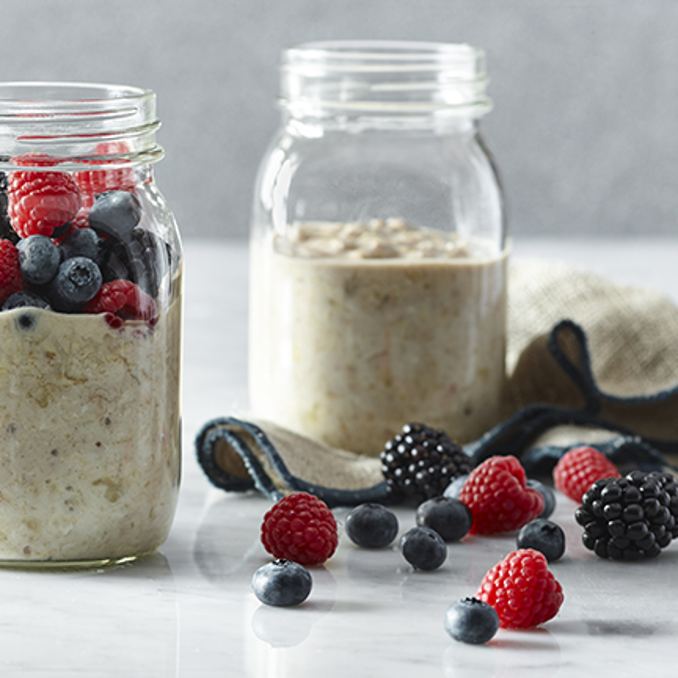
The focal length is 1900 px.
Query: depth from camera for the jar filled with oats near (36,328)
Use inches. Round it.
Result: approximately 19 in
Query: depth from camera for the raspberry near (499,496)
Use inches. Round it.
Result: approximately 21 in
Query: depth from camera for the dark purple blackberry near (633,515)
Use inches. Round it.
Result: approximately 20 in
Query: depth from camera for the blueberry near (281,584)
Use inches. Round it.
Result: approximately 19 in
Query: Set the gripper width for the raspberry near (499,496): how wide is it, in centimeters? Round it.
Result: approximately 2 cm
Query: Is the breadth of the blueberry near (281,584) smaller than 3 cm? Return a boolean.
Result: true
